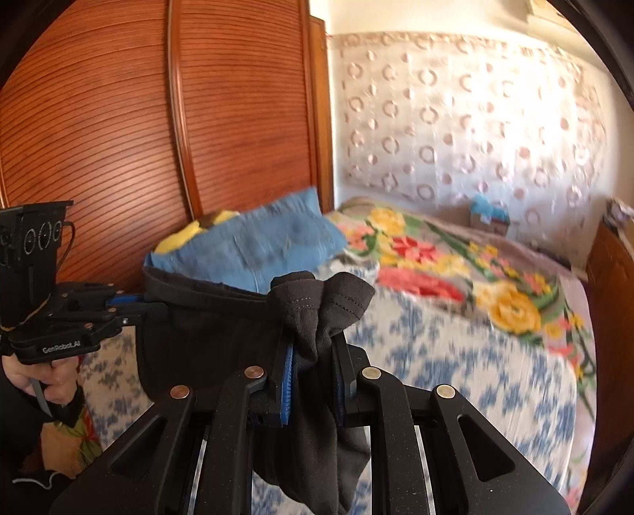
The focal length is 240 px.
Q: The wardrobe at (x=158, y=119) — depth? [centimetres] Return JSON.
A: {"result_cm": 60.6}
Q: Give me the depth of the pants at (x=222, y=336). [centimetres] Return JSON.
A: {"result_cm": 14.3}
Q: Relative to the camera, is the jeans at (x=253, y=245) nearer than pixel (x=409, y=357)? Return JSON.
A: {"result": false}
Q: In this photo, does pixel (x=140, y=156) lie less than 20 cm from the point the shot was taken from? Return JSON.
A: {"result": false}
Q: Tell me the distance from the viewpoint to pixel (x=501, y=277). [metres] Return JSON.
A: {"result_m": 0.786}
